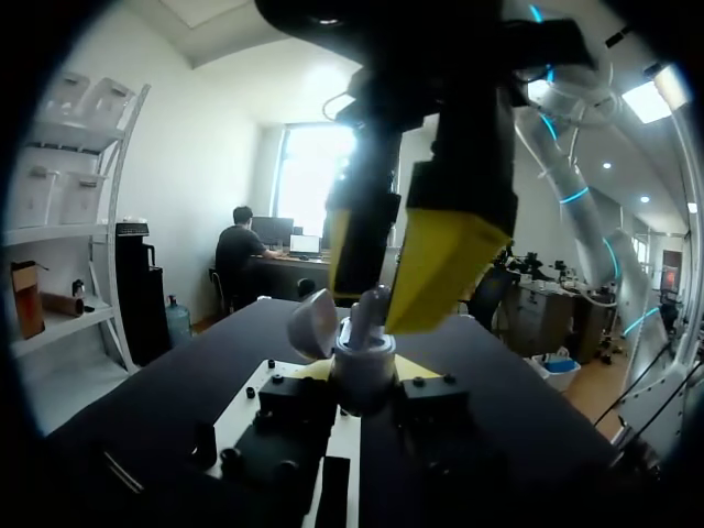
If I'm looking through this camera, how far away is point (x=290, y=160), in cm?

about 263 cm

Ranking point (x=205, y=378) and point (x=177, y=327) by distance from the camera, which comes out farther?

point (x=177, y=327)

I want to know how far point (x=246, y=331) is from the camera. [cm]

about 44 cm

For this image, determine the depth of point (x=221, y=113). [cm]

about 166 cm

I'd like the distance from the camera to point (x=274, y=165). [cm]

about 261 cm

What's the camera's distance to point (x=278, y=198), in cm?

about 271 cm

